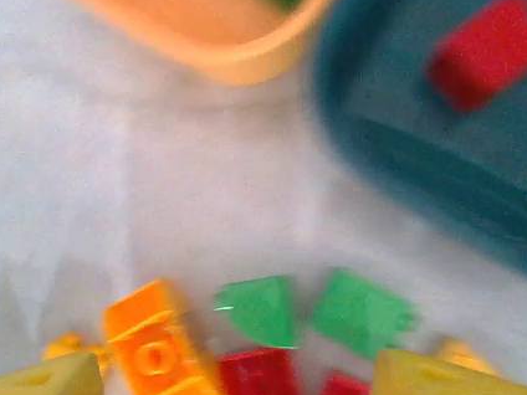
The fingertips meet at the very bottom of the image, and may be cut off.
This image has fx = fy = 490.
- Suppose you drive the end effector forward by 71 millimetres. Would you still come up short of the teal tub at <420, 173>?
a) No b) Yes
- b) Yes
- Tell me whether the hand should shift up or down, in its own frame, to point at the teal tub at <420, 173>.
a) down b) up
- a) down
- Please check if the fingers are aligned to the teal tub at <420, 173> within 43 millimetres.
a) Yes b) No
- b) No
